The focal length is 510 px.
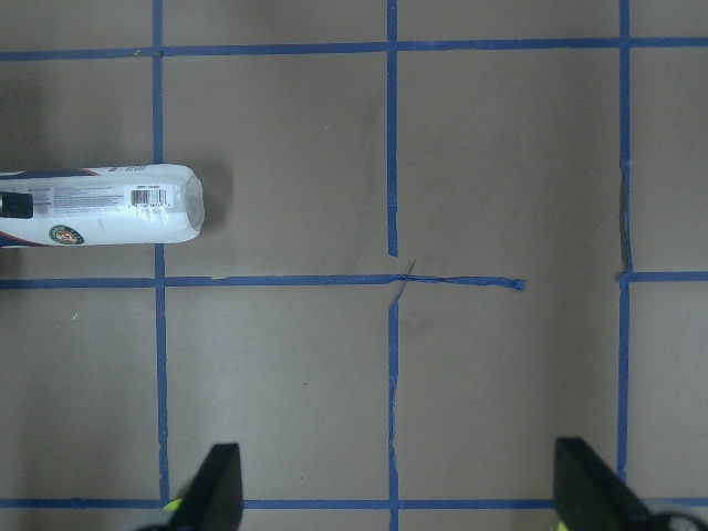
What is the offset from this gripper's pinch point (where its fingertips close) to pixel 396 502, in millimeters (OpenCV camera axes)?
(31, 189, 378)

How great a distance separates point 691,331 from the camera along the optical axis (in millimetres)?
526

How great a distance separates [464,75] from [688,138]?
0.238m

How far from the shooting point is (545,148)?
1.722ft

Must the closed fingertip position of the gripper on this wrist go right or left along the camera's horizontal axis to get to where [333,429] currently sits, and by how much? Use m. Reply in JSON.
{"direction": "left", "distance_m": 0.035}

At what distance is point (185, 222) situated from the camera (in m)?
0.472

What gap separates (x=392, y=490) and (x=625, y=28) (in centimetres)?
53.3

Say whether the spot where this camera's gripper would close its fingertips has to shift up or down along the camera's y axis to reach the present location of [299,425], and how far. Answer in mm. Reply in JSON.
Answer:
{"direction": "down", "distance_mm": 107}

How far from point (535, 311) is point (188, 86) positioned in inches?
16.80

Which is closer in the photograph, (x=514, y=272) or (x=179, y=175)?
(x=179, y=175)

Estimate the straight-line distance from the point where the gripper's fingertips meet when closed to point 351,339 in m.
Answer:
0.374

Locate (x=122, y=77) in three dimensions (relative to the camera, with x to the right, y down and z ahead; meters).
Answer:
(-0.242, -0.197, 0.531)

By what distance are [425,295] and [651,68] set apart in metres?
0.326

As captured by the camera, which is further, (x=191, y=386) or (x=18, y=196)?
(x=191, y=386)

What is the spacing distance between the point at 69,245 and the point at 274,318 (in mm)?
208

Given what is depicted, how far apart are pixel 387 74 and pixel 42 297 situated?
429 millimetres

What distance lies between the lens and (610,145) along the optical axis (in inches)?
20.61

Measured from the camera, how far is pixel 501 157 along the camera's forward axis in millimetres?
526

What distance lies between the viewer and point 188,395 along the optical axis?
53.9 centimetres

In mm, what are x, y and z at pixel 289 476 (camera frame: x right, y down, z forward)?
(-69, 219, 539)

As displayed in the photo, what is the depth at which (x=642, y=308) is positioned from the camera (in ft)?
1.729

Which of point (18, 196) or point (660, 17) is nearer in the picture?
point (18, 196)

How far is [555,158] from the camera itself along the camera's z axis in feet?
1.722

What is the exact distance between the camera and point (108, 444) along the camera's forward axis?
1.778 ft

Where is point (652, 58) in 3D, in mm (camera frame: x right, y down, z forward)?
(302, -213, 520)
